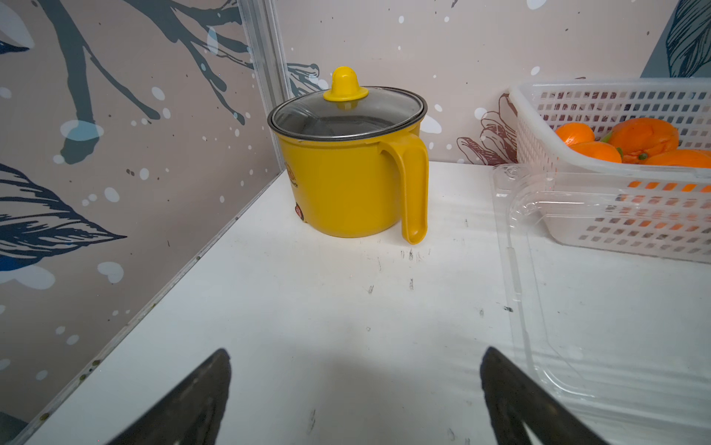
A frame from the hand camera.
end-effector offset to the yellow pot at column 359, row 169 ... 0.2 inches right, 0.8 inches up, 6.3 inches forward
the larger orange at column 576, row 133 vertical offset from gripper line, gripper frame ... 1.3 inches up
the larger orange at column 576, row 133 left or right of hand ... right
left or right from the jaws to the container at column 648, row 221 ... right
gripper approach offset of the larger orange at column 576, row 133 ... 10.7 inches
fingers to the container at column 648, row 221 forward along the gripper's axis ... 4.9 inches
